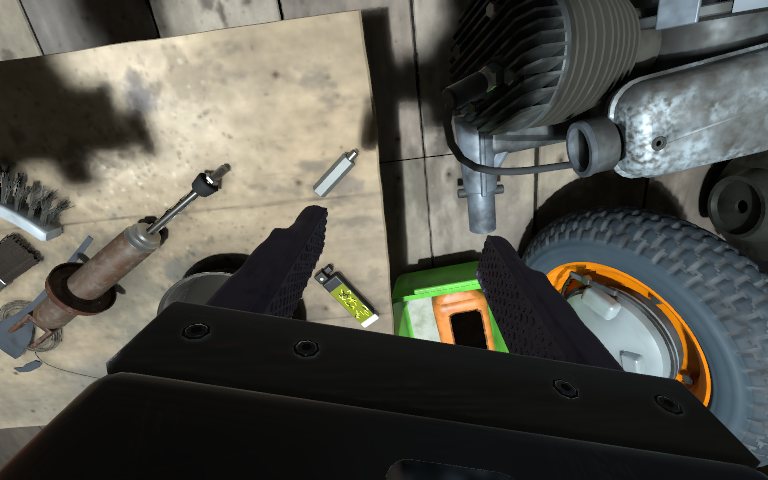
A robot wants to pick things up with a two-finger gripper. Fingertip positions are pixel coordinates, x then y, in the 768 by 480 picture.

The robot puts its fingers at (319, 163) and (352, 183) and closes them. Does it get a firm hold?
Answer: Yes

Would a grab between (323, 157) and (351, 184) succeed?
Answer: Yes

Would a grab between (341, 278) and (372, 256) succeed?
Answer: No

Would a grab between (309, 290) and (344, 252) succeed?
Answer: Yes

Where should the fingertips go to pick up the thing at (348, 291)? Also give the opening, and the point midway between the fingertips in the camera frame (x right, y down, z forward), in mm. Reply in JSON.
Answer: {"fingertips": [[333, 304], [362, 282]], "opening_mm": 45, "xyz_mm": [-41, 61, 404]}

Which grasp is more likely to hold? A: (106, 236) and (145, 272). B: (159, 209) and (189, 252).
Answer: A

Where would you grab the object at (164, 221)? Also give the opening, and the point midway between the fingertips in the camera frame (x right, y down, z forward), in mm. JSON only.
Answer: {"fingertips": [[139, 209], [174, 250]], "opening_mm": 52, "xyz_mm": [-238, -10, 373]}

